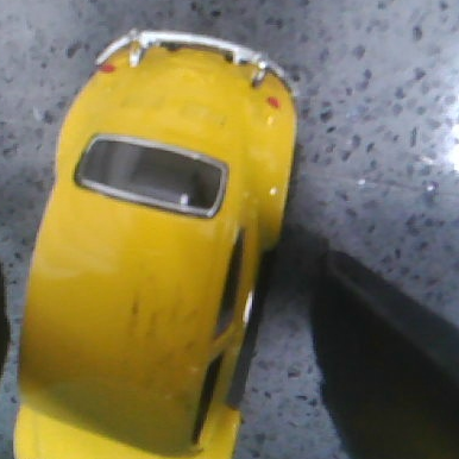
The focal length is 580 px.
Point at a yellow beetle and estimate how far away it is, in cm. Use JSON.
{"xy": [162, 218], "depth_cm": 9.7}
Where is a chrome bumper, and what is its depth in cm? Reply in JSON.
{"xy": [136, 39], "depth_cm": 12.4}
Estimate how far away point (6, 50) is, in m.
0.14
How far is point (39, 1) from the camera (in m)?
0.14
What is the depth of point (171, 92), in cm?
10.6
